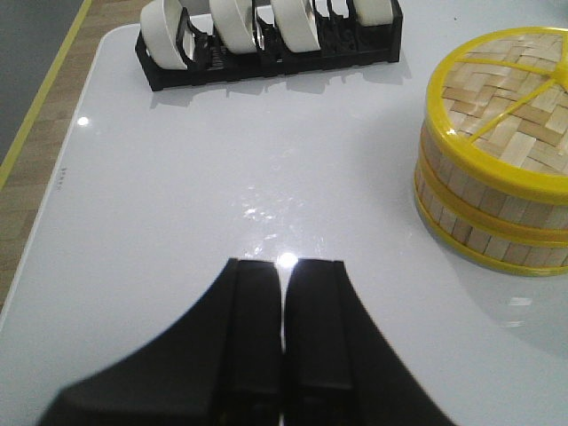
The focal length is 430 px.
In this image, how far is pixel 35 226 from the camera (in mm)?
563

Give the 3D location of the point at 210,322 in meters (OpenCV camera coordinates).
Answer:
(-0.014, 0.025, 0.083)

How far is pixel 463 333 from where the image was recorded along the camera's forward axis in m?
0.42

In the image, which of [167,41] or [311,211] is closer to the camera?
[311,211]

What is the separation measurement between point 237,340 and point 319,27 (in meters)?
0.70

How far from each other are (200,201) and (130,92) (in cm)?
27.9

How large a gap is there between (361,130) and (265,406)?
0.56m

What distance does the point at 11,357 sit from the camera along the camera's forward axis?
0.46m

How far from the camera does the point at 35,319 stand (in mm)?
480

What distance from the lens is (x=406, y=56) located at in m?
0.69

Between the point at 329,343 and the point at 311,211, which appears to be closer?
the point at 329,343

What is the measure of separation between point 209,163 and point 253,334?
525mm

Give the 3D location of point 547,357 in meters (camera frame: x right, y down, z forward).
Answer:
(0.236, 0.147, 0.394)

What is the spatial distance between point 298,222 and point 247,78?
0.979 ft

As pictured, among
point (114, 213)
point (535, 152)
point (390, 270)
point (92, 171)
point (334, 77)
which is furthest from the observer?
point (334, 77)

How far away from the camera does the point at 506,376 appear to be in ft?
1.27

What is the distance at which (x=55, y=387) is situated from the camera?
1.414 ft

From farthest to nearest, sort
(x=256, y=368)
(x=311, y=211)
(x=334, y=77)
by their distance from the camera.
(x=334, y=77), (x=311, y=211), (x=256, y=368)

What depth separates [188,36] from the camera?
72.2cm

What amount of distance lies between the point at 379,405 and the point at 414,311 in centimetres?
39.5

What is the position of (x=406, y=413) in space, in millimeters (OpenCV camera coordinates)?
(18, 33, 65)

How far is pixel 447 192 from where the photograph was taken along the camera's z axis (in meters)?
0.43

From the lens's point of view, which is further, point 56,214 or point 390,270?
point 56,214
